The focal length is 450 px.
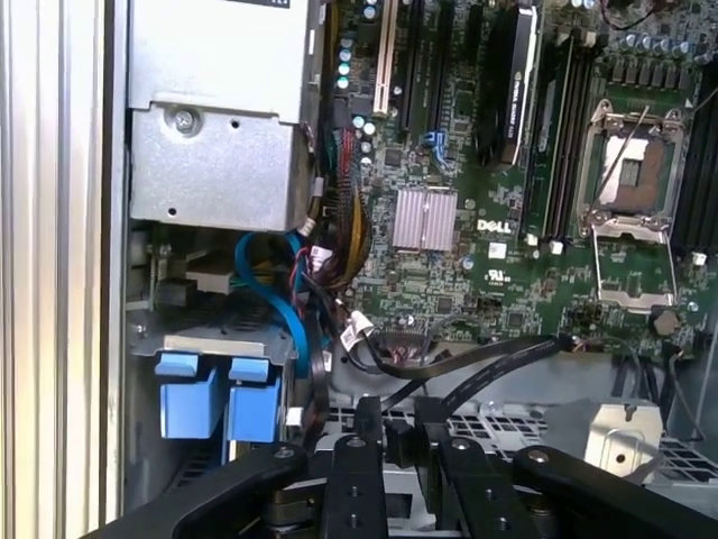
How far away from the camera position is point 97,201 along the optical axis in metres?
0.168

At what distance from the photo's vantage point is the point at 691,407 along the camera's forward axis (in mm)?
365

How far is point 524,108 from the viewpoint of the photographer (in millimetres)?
249

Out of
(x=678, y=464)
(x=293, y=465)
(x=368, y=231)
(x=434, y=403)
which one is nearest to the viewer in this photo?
(x=293, y=465)

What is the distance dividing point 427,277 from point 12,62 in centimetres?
26.3

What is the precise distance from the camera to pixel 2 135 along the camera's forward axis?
161mm

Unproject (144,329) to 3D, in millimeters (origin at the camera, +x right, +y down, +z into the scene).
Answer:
(-100, 26, 204)

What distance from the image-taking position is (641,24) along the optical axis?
0.314 meters

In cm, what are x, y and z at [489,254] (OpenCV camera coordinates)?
(9.8, -1.5, 33.6)

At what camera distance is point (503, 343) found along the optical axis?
345 millimetres

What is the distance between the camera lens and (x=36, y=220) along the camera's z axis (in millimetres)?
166

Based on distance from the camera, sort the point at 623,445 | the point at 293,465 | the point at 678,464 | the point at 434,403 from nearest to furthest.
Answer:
the point at 293,465
the point at 434,403
the point at 623,445
the point at 678,464

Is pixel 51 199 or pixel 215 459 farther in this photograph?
pixel 215 459

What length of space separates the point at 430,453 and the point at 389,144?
0.244 m

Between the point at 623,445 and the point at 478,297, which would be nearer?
the point at 623,445

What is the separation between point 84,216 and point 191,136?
5.1 cm

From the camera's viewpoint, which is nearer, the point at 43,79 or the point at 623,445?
the point at 43,79

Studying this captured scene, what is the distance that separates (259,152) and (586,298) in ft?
0.941

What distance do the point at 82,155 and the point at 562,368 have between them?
1.193ft

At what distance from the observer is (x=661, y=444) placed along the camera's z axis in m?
0.341

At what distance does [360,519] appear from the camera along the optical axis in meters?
0.081

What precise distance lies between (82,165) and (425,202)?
0.710 ft

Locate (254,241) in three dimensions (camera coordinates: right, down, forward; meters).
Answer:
(-0.063, -0.019, 0.263)
